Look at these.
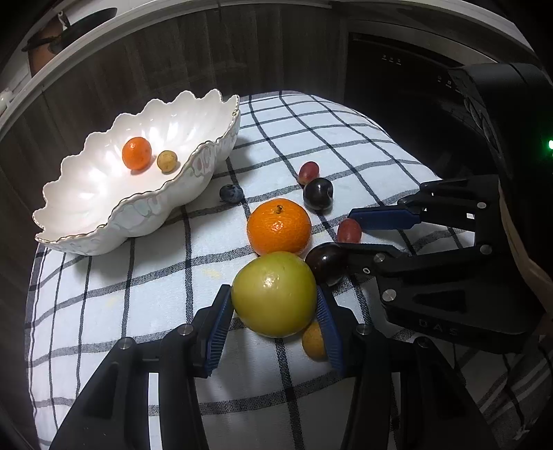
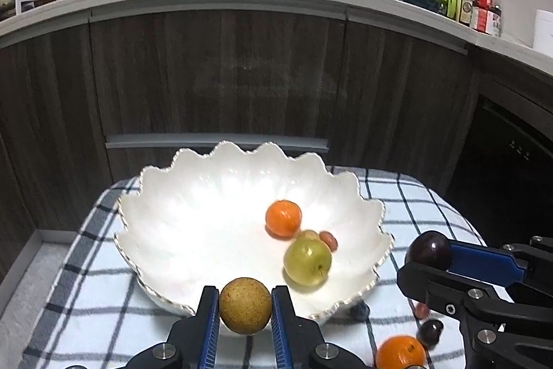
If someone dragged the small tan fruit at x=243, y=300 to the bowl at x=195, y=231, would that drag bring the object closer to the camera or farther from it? farther
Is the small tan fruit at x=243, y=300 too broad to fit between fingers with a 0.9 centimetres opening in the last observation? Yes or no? yes
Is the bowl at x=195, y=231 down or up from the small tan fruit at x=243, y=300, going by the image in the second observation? up
